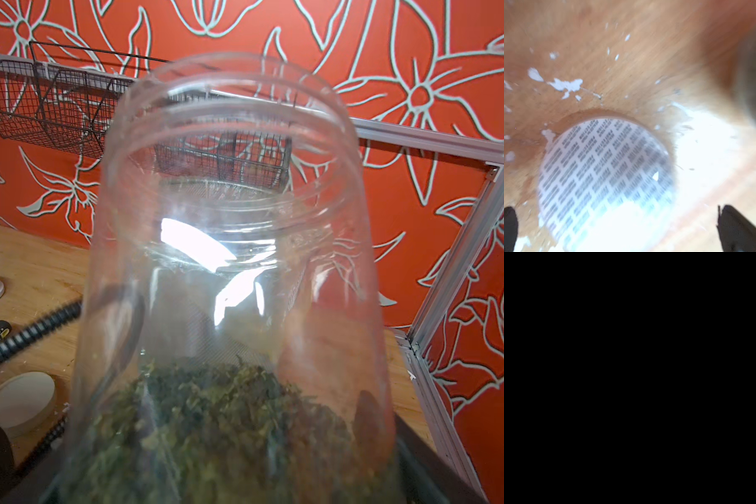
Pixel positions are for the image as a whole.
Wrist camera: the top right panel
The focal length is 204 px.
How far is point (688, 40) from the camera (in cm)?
12.4
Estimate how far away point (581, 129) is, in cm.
12.1
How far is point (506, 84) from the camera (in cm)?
12.5
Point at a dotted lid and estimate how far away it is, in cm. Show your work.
Pixel: (604, 177)
Edges: (543, 157), (668, 222)
Size in pixels = sqrt((668 - 543)**2 + (222 - 157)**2) = 141 px
Actual size ~ 8.6 cm
Depth = focal length * actual size / size in pixels = 204 * 8.6 / 141 = 12.4 cm
